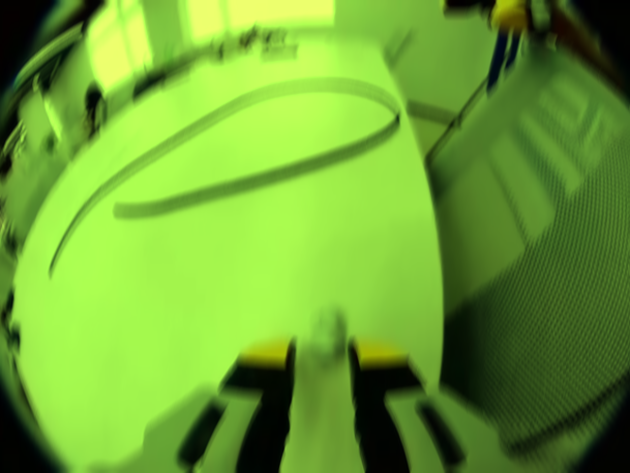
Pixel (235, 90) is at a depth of 41.6 centimetres.
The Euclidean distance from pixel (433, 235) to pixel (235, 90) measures 51.9 centimetres.
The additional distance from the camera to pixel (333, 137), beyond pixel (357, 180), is 4.7 centimetres.
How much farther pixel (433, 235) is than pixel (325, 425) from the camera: 7.5 centimetres.
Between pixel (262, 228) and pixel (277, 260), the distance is 3.5 centimetres.
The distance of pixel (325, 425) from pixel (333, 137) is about 29.8 centimetres.
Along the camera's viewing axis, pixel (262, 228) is 18.6 centimetres out.
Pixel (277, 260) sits 16.9 centimetres from the camera.
